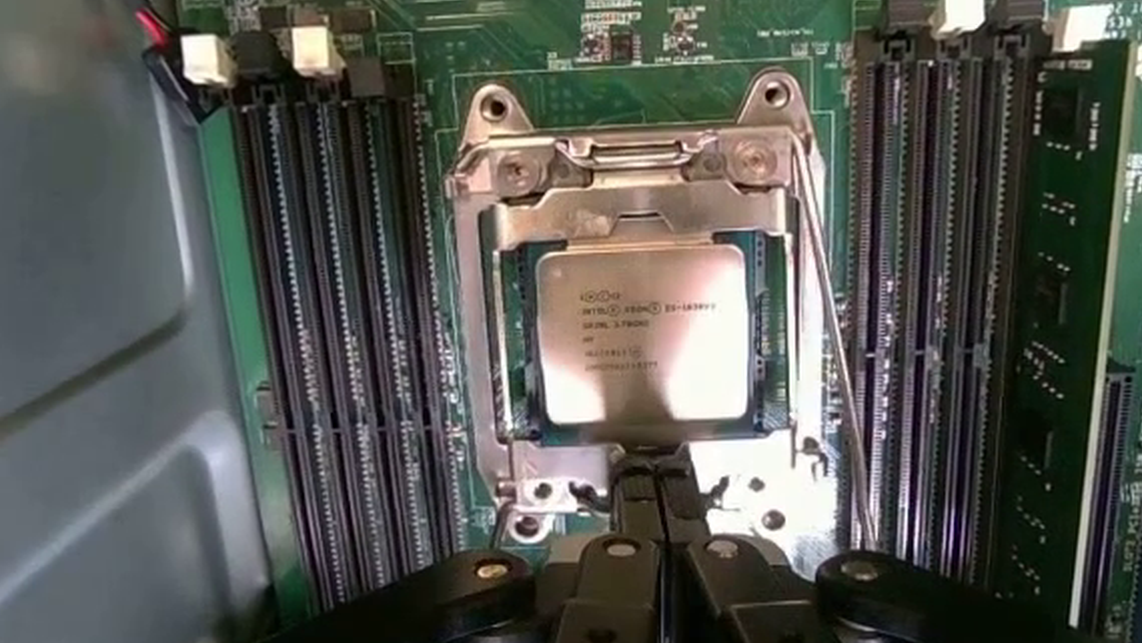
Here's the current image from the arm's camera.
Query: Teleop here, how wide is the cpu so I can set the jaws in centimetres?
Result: 4.3 centimeters
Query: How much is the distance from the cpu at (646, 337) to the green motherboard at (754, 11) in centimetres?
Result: 6.8 centimeters
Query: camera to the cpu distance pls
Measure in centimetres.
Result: 16.1 centimeters
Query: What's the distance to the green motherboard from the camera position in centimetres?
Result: 15.3 centimeters
